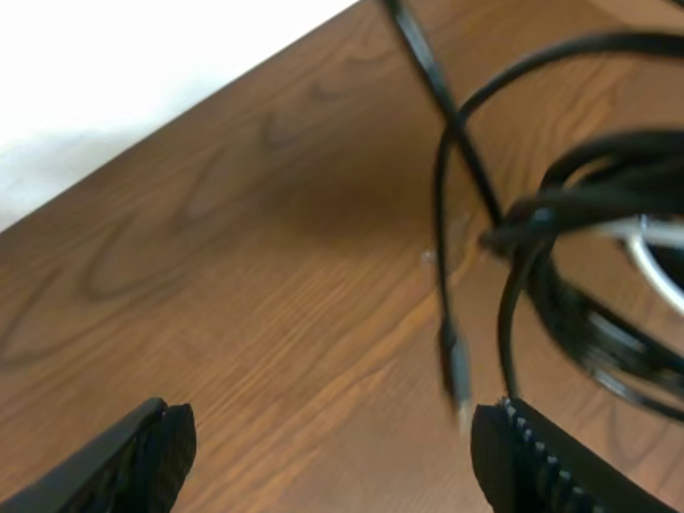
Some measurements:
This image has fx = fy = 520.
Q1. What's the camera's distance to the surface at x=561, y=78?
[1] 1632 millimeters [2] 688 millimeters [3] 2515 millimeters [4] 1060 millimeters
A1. [2]

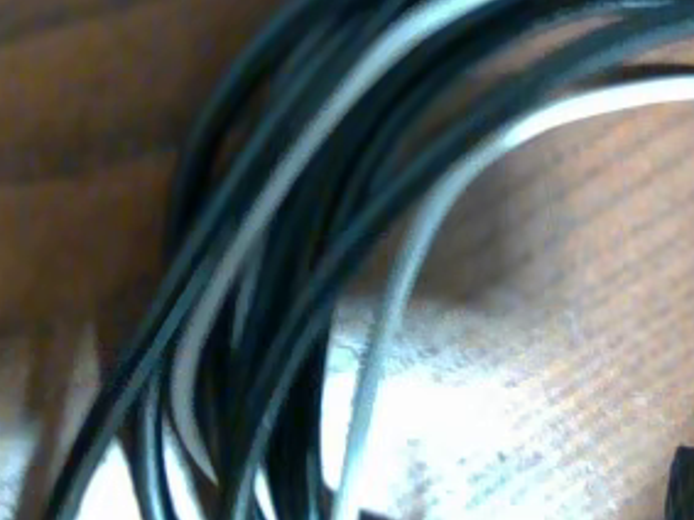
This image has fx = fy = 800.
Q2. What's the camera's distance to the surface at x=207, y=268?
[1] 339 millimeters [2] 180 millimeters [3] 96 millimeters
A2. [3]

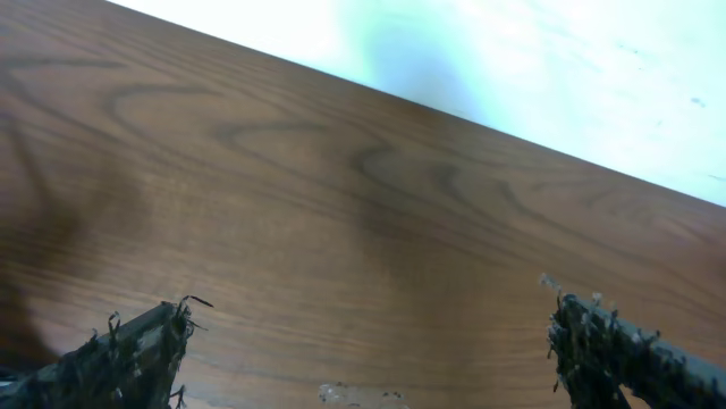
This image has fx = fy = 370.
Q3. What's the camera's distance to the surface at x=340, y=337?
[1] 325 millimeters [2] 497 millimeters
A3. [1]

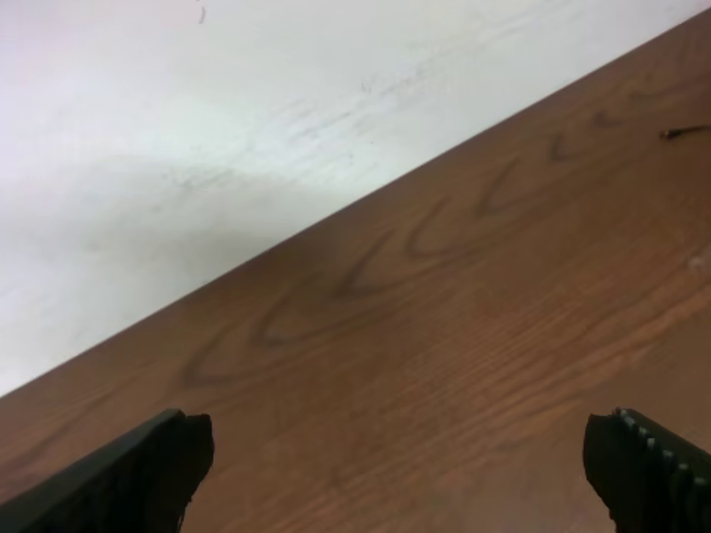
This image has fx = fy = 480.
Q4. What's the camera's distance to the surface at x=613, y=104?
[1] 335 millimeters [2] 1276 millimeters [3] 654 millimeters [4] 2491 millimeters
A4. [3]

